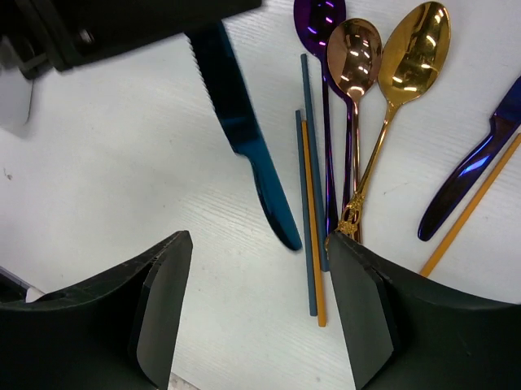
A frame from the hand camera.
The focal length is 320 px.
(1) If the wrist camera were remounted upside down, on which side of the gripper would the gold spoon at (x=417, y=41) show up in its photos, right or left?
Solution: left
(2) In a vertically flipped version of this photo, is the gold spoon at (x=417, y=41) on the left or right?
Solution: right
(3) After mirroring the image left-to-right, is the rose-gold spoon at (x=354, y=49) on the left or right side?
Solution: left
